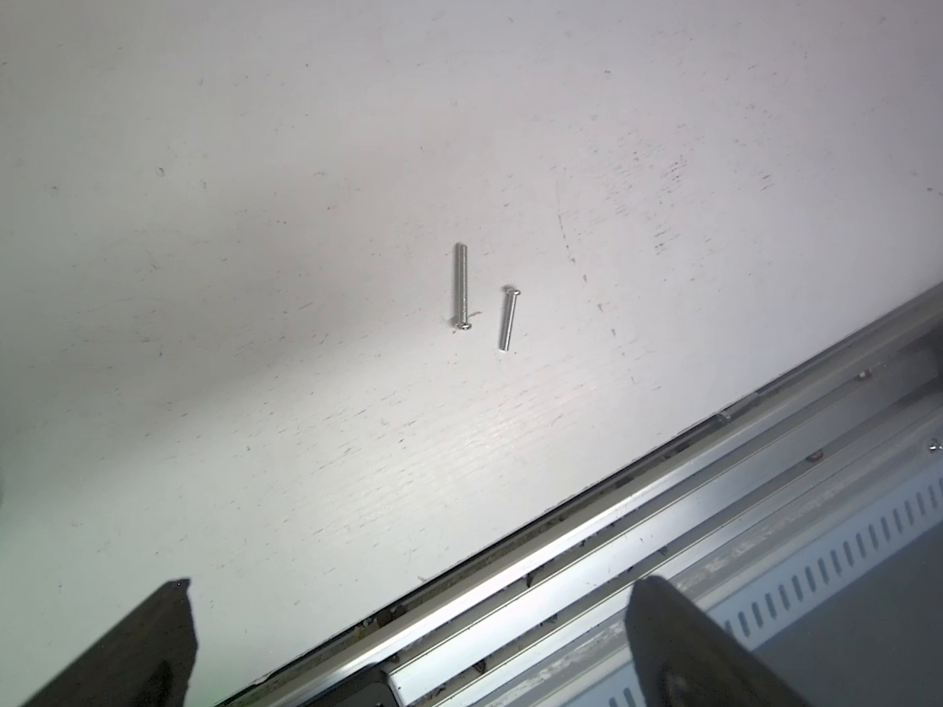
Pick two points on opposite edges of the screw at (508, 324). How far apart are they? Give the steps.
Physical span ≈ 3.3 cm
Opposite edges: (506, 350), (513, 288)
Span in the image = sqrt((513 - 506)^2 + (350 - 288)^2) = 62 px
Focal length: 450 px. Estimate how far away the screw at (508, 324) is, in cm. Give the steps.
Distance from the camera = focal length * physical span / span in the image = 450 * 3.3 / 62 = 24.0 cm
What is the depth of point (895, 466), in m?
0.306
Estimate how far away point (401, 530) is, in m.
0.250
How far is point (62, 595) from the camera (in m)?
0.221
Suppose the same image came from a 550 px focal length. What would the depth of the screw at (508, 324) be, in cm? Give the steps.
Distance from the camera = focal length * physical span / span in the image = 550 * 3.3 / 62 = 29.3 cm
